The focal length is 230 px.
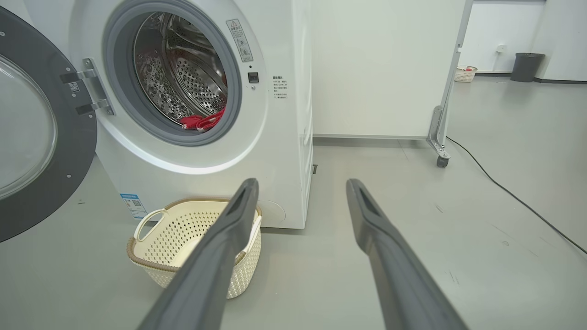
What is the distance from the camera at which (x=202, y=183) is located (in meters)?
0.602

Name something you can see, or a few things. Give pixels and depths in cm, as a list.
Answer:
- cream basket [183,241]: 63.7 cm
- dark bin [526,66]: 213.6 cm
- white washing machine [275,151]: 52.7 cm
- castor wheel [442,161]: 94.7 cm

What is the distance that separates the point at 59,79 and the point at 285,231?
636 mm

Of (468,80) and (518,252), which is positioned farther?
(468,80)

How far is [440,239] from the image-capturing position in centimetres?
63.8

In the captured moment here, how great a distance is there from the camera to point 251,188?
3.66 inches

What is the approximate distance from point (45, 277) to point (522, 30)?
3.972m

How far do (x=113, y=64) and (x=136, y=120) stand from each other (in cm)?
12.8

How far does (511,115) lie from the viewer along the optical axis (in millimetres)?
1426

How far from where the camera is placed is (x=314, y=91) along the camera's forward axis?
102.9 cm

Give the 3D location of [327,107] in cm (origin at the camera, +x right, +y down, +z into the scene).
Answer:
(16.6, -25.8, 106.2)

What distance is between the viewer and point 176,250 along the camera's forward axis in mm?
615

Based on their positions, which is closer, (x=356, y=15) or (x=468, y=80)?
(x=356, y=15)

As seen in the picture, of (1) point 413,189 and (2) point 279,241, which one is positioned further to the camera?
(1) point 413,189

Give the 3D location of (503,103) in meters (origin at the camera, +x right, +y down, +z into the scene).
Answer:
(1.612, -0.454, 1.662)

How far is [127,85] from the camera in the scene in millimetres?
529

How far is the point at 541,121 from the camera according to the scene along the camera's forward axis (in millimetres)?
1329

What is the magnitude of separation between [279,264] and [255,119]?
374 mm
